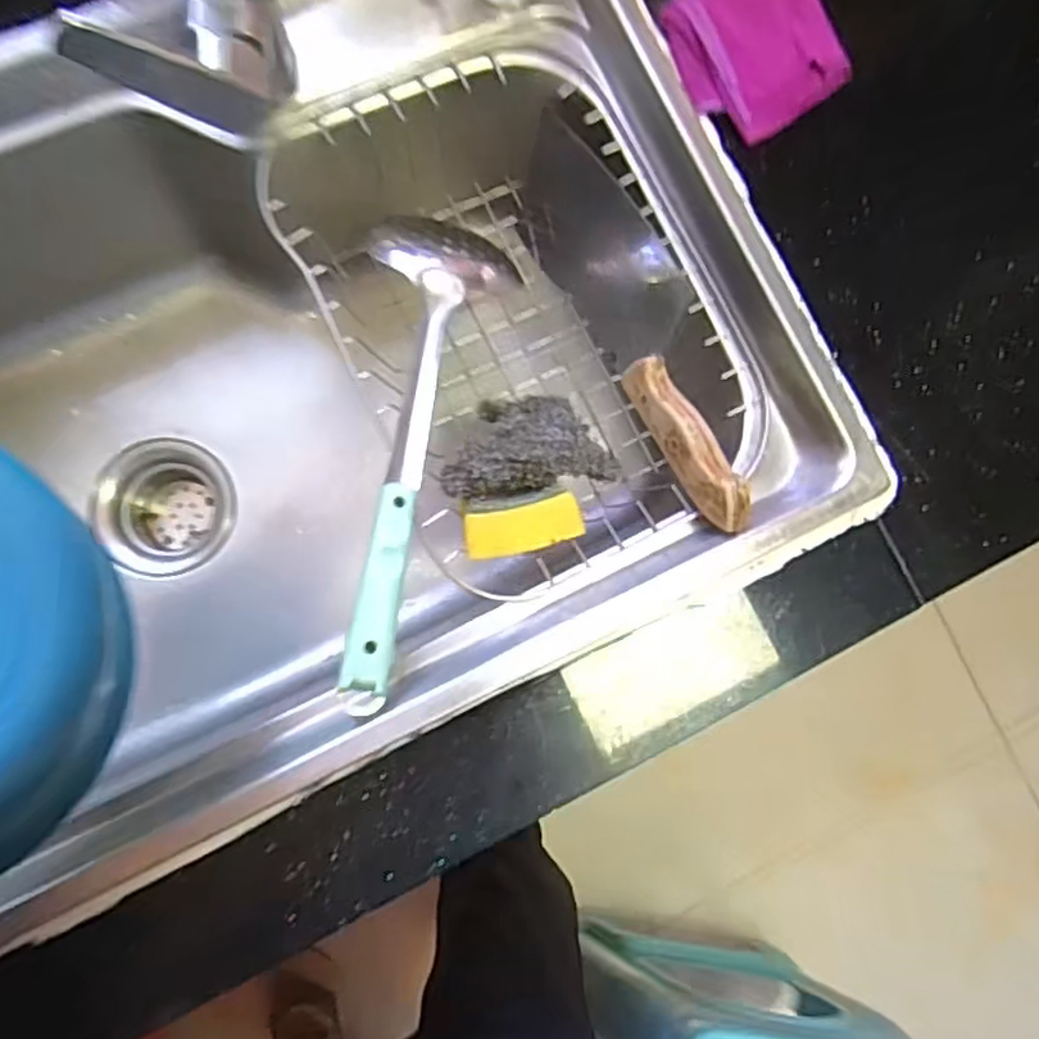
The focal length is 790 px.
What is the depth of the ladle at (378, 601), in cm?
46.8
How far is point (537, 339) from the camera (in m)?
0.473
